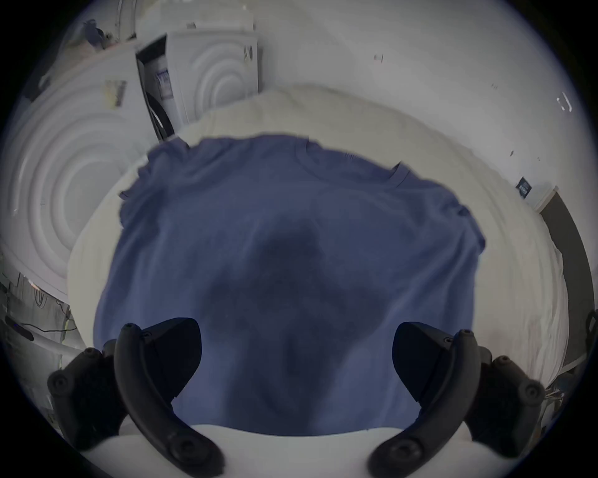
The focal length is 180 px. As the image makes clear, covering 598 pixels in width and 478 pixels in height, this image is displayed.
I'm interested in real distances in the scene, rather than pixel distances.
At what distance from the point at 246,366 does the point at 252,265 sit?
0.080 m

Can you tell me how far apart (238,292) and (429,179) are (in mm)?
329

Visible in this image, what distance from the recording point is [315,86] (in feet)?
1.824

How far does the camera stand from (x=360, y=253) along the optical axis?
15.4 cm

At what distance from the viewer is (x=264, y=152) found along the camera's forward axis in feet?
0.747

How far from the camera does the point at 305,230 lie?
0.162 metres

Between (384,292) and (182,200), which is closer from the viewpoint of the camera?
(384,292)

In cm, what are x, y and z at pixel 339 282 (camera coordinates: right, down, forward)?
(3.3, 3.5, 13.9)

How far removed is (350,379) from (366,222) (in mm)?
144

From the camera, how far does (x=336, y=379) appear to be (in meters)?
0.098

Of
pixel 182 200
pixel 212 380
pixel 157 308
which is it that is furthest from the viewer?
pixel 182 200

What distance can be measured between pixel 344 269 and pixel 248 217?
0.331ft

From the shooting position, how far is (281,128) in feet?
0.896

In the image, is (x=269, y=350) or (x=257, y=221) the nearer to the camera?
(x=269, y=350)

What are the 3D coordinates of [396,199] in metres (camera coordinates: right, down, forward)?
(0.123, -0.051, 0.198)

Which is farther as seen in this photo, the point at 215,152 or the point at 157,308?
the point at 215,152

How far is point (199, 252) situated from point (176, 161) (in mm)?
181

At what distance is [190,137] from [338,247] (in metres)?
0.327

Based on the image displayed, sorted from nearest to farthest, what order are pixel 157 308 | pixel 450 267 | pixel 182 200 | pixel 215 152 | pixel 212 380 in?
pixel 212 380 → pixel 157 308 → pixel 450 267 → pixel 182 200 → pixel 215 152

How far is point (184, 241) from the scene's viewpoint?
0.487 ft

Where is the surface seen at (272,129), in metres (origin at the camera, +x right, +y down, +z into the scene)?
(-0.047, -0.195, 0.271)

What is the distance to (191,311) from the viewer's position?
0.117 m

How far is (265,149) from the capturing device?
23.1 cm
